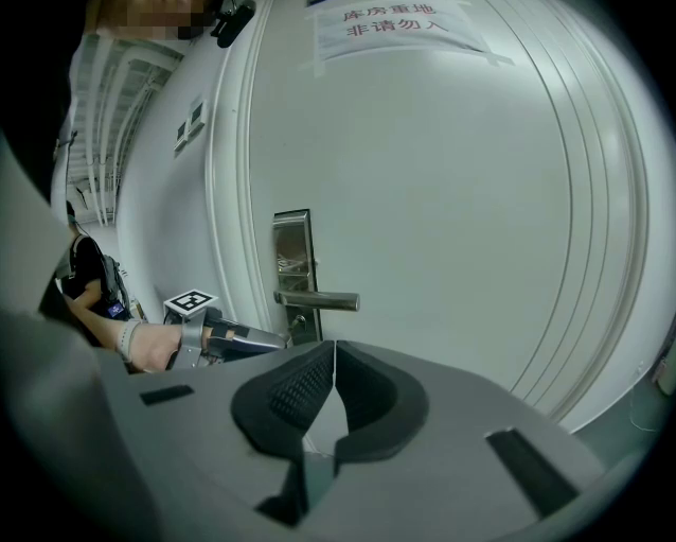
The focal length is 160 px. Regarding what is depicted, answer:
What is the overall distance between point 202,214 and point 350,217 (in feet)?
1.250

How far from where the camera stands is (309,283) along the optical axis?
26.4 cm

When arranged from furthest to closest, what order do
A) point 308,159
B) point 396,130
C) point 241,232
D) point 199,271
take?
point 199,271
point 241,232
point 308,159
point 396,130

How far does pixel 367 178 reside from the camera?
0.665 feet

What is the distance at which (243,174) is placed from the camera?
260 mm

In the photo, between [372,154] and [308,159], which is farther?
[308,159]

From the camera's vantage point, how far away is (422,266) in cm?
21.2

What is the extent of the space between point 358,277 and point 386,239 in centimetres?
7.2

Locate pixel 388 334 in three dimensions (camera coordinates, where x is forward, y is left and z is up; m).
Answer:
(0.258, -0.086, -0.109)

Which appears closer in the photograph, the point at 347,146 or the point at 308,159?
the point at 347,146

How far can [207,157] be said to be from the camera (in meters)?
0.246

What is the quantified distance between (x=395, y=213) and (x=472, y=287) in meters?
0.157

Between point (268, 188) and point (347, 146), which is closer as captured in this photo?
point (347, 146)

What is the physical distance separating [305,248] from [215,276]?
28.8 centimetres

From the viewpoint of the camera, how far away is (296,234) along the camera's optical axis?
0.250 metres

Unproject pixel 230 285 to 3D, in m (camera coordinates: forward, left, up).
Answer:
(0.324, 0.244, -0.035)

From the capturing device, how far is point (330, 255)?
0.252m

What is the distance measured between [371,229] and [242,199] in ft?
0.845

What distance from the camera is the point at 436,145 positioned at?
0.522 ft

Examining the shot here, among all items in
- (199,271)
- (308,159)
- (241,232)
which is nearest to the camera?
(308,159)

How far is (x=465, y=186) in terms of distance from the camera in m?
0.162

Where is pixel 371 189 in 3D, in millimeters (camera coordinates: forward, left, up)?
(205, -46, 113)

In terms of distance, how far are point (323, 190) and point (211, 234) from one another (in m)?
0.269
